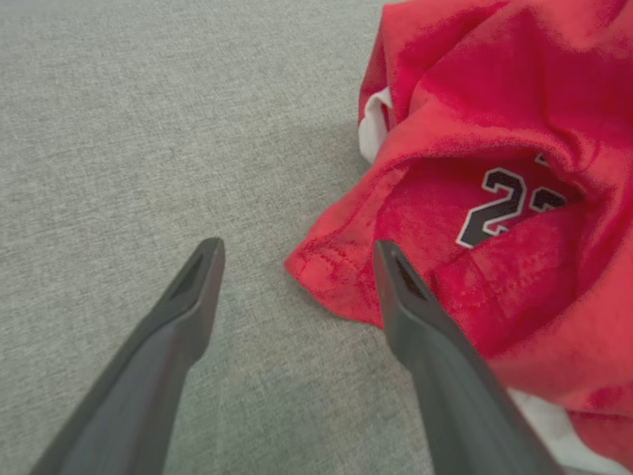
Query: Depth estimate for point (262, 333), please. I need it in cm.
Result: ~12.8 cm
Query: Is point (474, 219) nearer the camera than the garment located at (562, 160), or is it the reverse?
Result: the garment located at (562, 160)
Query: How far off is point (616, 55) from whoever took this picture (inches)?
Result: ~3.4 in
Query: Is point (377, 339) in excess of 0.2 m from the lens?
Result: nope
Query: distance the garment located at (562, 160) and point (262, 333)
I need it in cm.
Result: ~10.1 cm
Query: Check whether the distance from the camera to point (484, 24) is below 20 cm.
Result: yep
